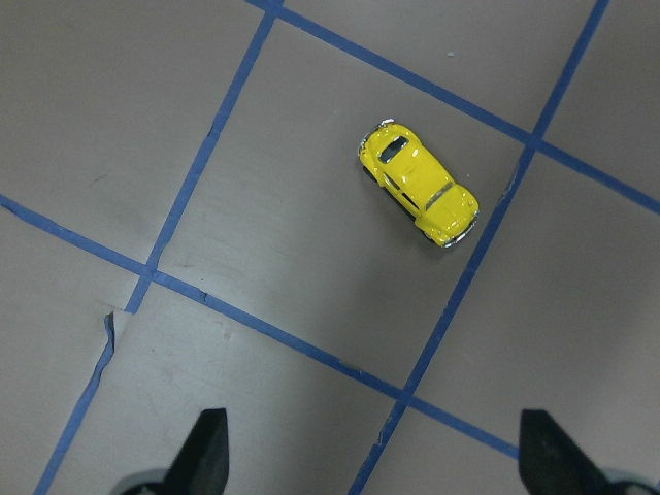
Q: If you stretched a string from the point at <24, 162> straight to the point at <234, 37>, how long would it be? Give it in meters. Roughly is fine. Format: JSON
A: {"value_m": 0.20}
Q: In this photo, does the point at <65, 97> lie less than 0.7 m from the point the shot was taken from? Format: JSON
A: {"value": true}
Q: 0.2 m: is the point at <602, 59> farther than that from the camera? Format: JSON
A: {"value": true}
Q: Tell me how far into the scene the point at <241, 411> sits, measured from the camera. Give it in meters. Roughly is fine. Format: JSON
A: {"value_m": 0.41}
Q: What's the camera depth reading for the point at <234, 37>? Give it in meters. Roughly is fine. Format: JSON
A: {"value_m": 0.39}
